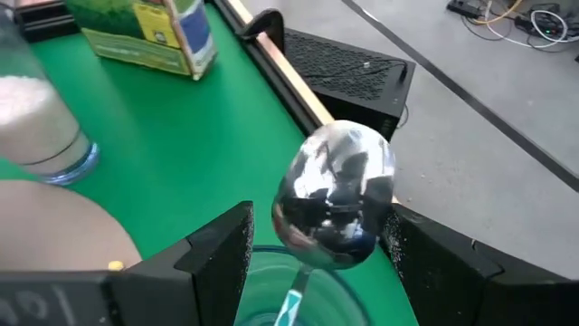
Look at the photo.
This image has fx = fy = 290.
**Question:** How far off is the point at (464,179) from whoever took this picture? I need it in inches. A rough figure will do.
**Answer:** 51 inches

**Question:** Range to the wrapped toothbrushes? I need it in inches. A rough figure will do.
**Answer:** wrapped toothbrushes not visible

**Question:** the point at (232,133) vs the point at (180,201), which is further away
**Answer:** the point at (232,133)

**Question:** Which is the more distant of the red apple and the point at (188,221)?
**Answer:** not in view

